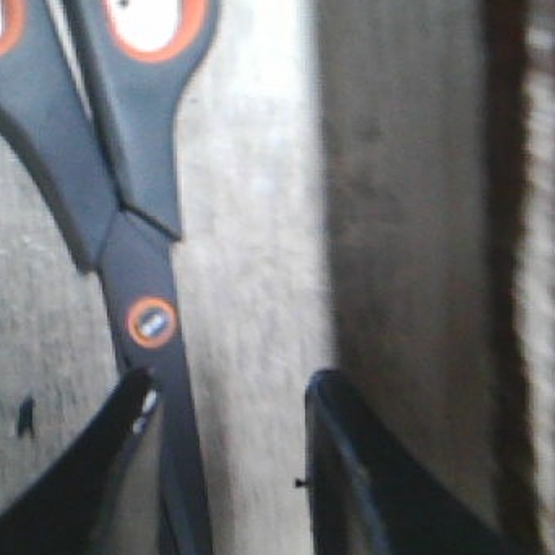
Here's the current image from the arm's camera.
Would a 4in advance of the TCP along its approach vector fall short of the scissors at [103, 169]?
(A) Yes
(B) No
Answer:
(B)
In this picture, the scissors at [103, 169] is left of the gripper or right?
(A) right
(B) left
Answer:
(B)
